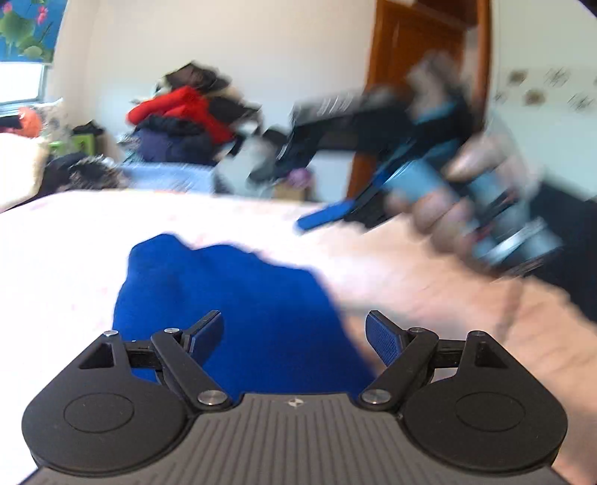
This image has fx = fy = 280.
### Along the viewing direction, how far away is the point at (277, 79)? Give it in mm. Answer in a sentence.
The depth of the point at (277, 79) is 1869 mm.

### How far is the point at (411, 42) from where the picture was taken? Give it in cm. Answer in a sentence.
The camera sees the point at (411, 42) at a depth of 172.6 cm.

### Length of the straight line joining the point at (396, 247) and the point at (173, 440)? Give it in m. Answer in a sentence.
In the real scene, the point at (396, 247) and the point at (173, 440) are separated by 0.479 m, point to point.

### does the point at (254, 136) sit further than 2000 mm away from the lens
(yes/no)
no

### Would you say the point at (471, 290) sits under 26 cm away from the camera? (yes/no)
no

